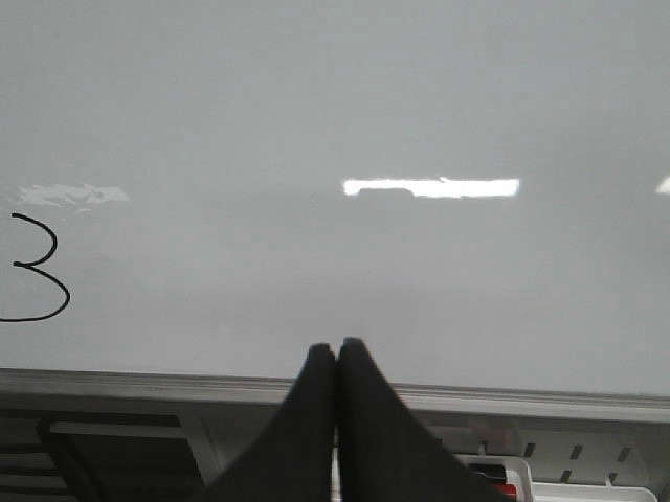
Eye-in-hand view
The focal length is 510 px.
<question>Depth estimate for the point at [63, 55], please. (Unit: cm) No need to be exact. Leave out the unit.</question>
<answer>35</answer>
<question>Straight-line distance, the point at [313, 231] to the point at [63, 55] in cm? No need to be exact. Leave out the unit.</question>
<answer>21</answer>
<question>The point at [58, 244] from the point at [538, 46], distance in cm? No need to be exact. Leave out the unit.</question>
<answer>35</answer>
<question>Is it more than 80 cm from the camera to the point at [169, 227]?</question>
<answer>no</answer>
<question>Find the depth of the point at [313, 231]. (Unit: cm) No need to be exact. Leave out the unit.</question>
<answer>35</answer>
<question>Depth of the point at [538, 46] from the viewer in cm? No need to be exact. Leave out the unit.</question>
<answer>31</answer>
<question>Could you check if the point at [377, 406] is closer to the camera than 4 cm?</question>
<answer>no</answer>
